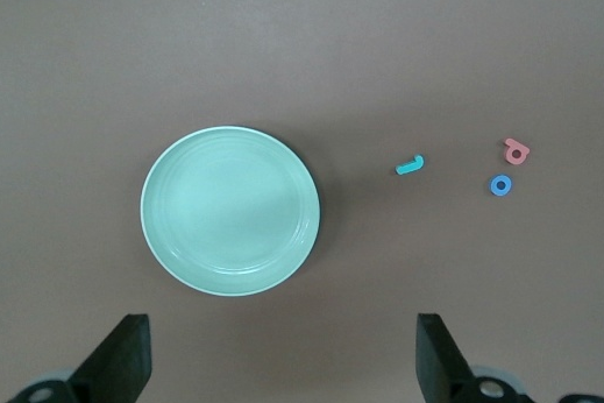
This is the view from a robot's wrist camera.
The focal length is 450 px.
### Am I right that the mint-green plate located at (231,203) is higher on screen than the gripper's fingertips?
Yep

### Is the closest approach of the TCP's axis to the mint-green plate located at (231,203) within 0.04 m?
Nope

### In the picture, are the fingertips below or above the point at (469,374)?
Above

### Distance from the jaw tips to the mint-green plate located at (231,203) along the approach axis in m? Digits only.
0.354

